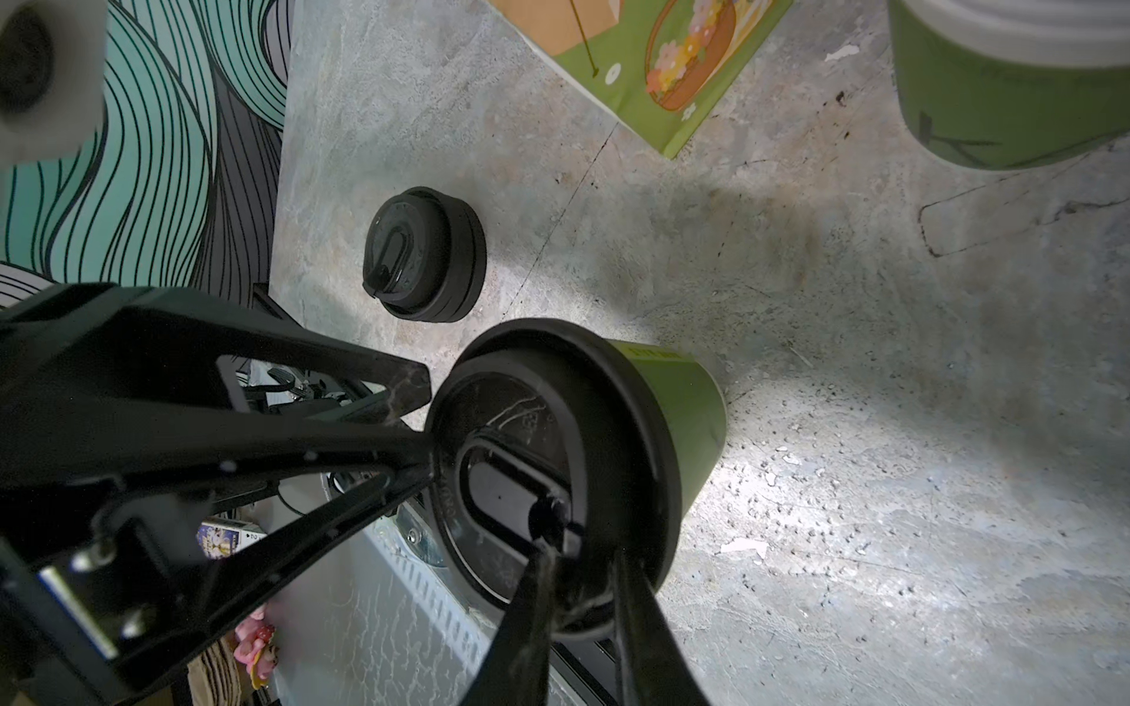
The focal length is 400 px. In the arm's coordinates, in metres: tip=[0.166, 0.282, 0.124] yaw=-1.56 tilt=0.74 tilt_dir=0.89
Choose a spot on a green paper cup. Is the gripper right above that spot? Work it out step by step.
Green paper cup: at (1010, 72)
Going straight down, the gripper lands at: (578, 575)
Error right in the image ≈ 0.077 m
Error up in the image ≈ 0.099 m
Image right, in the arm's axes = (cos(yaw), sin(yaw)) = (cos(-1.56), sin(-1.56)) = (0.011, -1.000)
Image up, in the arm's axes = (-sin(yaw), cos(yaw)) = (1.000, 0.011)
Move = error right * image right + error up * image up = 0.077 * (0.011, -1.000) + 0.099 * (1.000, 0.011) = (0.100, -0.076) m
Goal = tip + move = (0.166, 0.282) + (0.100, -0.076) = (0.266, 0.206) m
Distance to move = sqrt(0.100^2 + (-0.076)^2) = 0.126 m
Lined up (within 0.02 m)? 0.126 >= 0.02, so no
